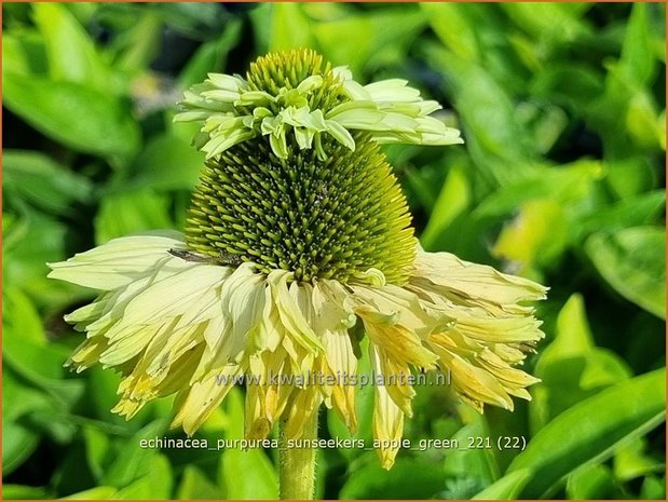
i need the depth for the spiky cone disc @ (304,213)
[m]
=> Around 0.241 m
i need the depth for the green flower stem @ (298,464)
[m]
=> Around 0.239 m
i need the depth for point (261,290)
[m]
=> Around 0.230 m
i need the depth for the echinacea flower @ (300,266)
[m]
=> Around 0.239 m
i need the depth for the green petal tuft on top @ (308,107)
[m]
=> Around 0.230 m
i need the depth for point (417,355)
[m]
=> Around 0.221 m
